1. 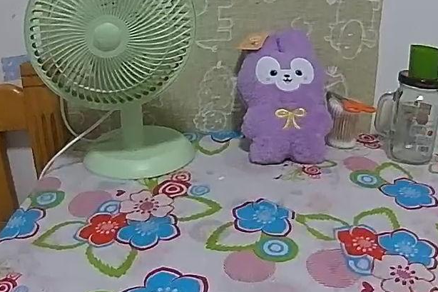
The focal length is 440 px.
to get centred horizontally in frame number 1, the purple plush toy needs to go left.
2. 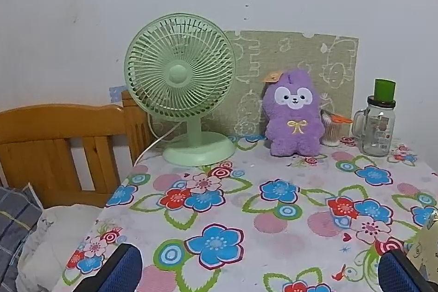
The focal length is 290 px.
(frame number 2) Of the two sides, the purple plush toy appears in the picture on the right.
